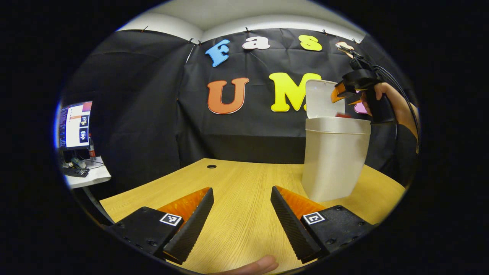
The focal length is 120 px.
What's the z-distance of the surface at 219,94 from the camera?
about 748 mm
Tell me the distance from the camera to the wooden table seen at 237,179.
about 470 mm
When you look at this picture and think about how far things are from the camera, which would you say is nearer, the surface at 198,120 or the white garbage bin seen at 334,160?
the white garbage bin seen at 334,160
Please compute the straight-line distance between the surface at 268,65 and the white garbage bin seen at 334,160.
about 758 mm
Estimate the camera's range to the surface at 268,65.
about 668 mm
